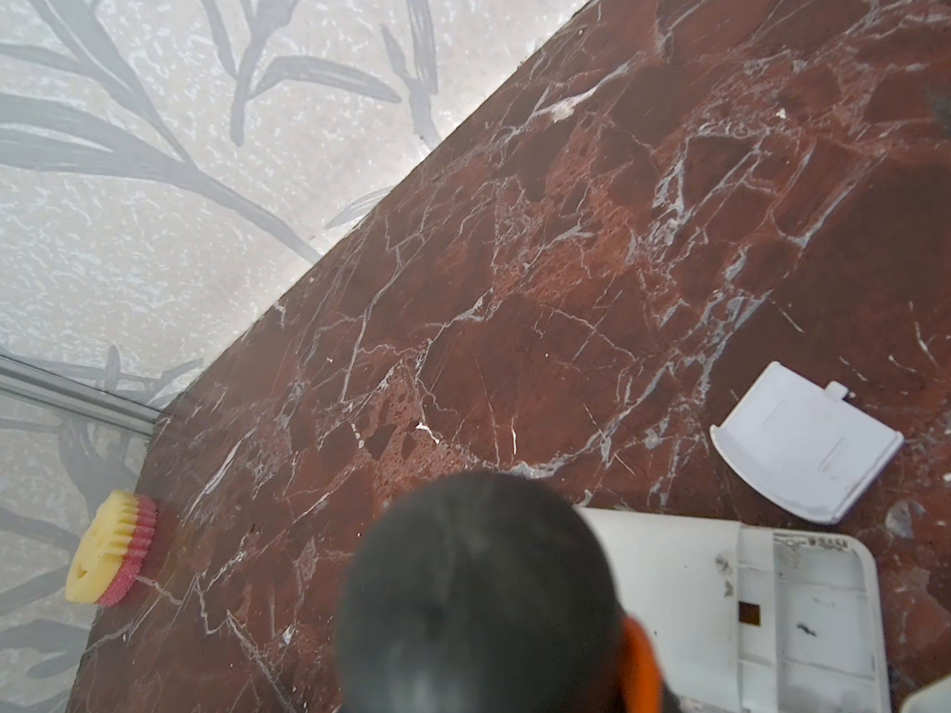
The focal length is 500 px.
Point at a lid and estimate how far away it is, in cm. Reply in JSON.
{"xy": [796, 441], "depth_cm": 18.4}
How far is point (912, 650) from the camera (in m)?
0.145
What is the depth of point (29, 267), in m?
0.561
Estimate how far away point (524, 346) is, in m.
0.299
